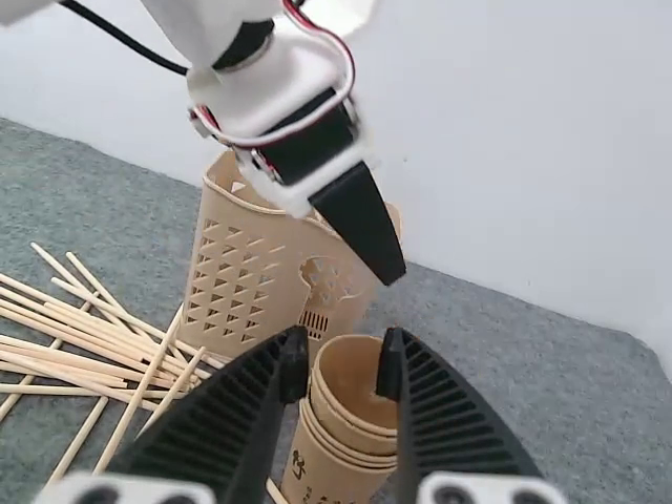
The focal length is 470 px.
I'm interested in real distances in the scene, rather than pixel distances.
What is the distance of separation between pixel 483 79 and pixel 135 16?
400 mm

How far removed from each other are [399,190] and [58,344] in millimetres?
413

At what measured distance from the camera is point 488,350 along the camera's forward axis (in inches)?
21.63

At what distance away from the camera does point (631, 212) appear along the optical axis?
608mm

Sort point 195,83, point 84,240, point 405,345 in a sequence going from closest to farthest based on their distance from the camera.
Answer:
point 405,345, point 195,83, point 84,240

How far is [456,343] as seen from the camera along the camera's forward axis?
53.8cm

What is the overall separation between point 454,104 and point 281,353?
1.651ft

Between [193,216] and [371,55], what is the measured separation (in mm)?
279

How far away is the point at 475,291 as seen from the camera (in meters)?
0.654

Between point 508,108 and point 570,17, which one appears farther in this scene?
point 508,108

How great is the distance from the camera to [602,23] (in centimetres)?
50.4

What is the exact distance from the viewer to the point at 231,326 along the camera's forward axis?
1.252 ft

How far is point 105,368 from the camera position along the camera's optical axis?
0.351 meters

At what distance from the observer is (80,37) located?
1.806 feet

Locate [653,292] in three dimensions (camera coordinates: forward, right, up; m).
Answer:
(0.665, 0.430, -0.056)

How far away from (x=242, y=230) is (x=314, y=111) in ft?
0.622

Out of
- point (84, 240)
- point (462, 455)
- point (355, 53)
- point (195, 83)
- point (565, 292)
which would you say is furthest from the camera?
point (565, 292)

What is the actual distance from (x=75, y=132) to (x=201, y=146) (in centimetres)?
16.3

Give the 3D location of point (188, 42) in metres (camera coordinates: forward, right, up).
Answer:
(0.146, -0.048, 0.065)

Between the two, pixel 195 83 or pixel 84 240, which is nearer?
pixel 195 83

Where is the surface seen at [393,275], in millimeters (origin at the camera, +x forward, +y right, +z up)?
(213, 21, -10)

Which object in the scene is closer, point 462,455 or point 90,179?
point 462,455

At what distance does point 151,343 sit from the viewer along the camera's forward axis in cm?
38.1
